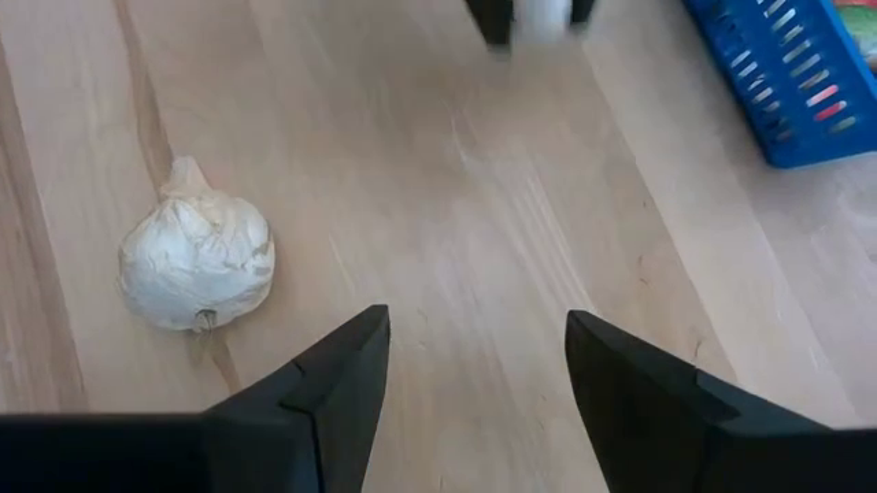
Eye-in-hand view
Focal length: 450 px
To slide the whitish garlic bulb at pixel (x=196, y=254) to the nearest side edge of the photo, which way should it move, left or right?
Left

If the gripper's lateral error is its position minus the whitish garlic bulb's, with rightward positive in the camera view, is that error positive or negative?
Positive

